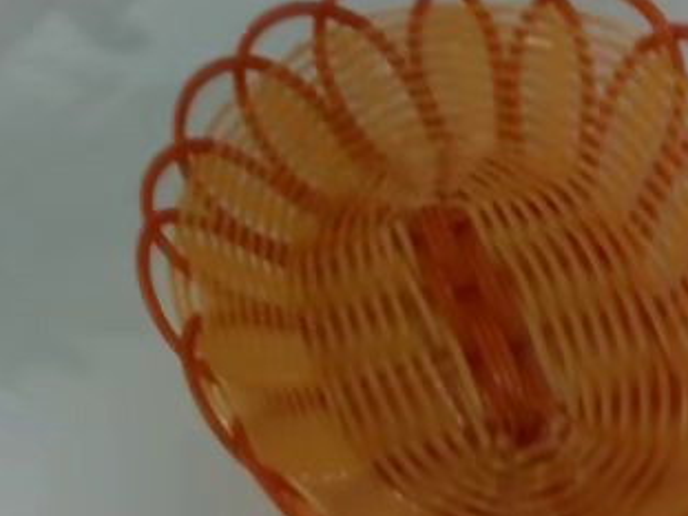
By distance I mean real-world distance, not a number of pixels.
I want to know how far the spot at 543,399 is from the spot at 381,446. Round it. approx. 4cm
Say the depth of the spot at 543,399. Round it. approx. 30cm
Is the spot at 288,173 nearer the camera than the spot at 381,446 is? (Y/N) N
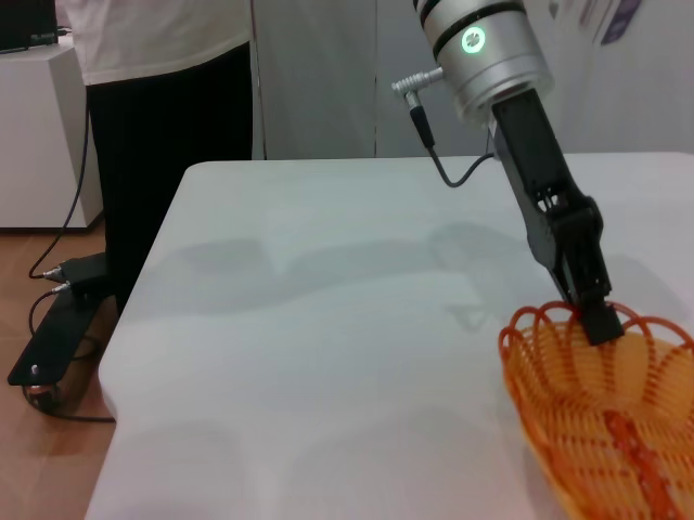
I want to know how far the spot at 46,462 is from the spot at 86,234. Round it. approx. 94cm
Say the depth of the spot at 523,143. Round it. approx. 39cm
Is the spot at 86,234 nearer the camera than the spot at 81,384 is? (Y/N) N
